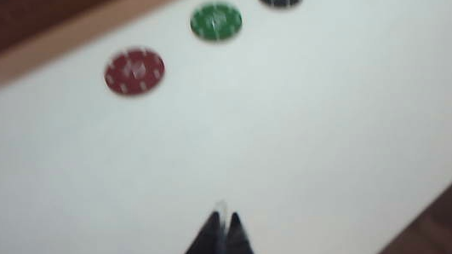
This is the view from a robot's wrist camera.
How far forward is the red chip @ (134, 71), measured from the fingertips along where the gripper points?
around 16.3 cm

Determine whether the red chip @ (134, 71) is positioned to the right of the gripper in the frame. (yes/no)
no

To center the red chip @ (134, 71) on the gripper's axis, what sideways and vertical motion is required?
left: 7.7 cm and down: 4.5 cm

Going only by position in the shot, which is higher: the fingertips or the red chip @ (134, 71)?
the red chip @ (134, 71)

